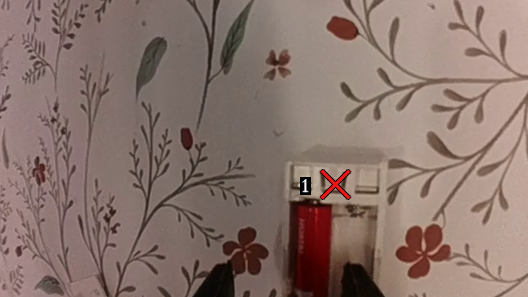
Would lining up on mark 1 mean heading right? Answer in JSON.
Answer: {"estimate": true}
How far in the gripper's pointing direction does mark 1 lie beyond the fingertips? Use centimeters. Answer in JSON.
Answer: {"estimate_cm": 3.1}
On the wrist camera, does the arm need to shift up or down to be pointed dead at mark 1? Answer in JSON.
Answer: {"estimate": "up"}
